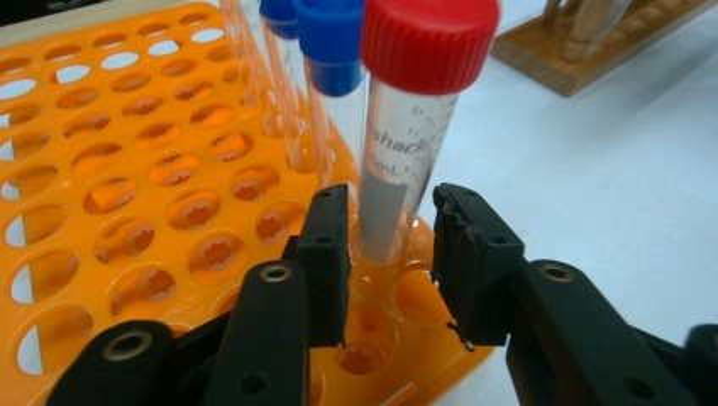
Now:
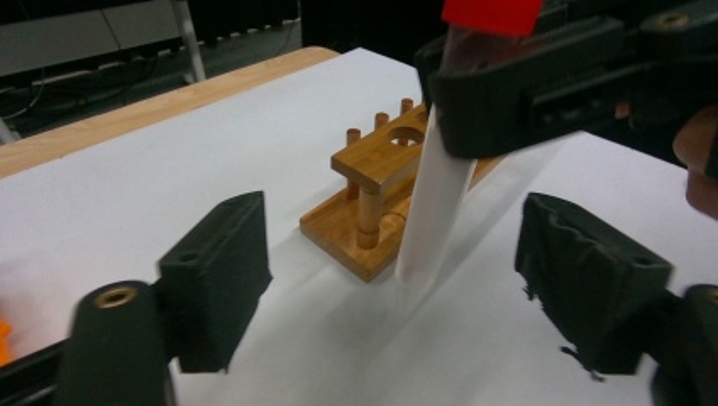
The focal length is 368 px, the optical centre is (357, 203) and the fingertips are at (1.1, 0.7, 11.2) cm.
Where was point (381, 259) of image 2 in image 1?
[587, 74]
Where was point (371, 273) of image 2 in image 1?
[575, 85]
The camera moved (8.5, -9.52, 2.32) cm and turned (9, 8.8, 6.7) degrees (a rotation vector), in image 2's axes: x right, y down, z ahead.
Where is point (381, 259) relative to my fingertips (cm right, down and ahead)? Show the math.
In image 1: (587, 74)
Lens distortion: small
With the camera's turn undone = (587, 74) rotated by (-9, -8.8, -6.7) degrees = (496, 123)
Disparity in y = 123 - 259 = -136 px
Pixels from centre = 123 - 203 = -80 px
Depth = (focal length * move down - pixels from centre * move ahead) / disparity = (368 * (-9.52) - (-80) * 2.32) / (-136) = (-3503.36 - (-185.6)) / (-136) = -3317.76 / (-136) = 24.4 cm
Right of the camera = (x - centre x) * depth / focal length = (381 - 357) * 24.4 / 368 = 1.6 cm
Down from the camera = (y - centre y) * depth / focal length = (259 - 203) * 24.4 / 368 = 3.7 cm
From the fingertips = (right, down, depth) - fingertips = (1.6, 3.7, 24.4) - (1.1, 0.7, 11.2) = (0.5, 3.0, 13.2) cm
Would the fingertips close on that exact spot? no
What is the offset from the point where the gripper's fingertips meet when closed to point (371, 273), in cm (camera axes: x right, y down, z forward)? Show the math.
In image 1: (575, 85)
Lens distortion: small
With the camera's turn undone = (575, 85) rotated by (-9, -8.8, -6.7) degrees = (488, 133)
Disparity in y = 133 - 273 = -140 px
Pixels from centre = 133 - 203 = -70 px
Depth = (focal length * move down - pixels from centre * move ahead) / disparity = (368 * (-9.52) - (-70) * 2.32) / (-140) = (-3503.36 - (-162.4)) / (-140) = -3340.96 / (-140) = 23.9 cm
Right of the camera = (x - centre x) * depth / focal length = (371 - 357) * 23.9 / 368 = 0.9 cm
Down from the camera = (y - centre y) * depth / focal length = (273 - 203) * 23.9 / 368 = 4.5 cm
From the fingertips = (right, down, depth) - fingertips = (0.9, 4.5, 23.9) - (1.1, 0.7, 11.2) = (-0.2, 3.8, 12.7) cm
Would the fingertips close on that exact spot? no
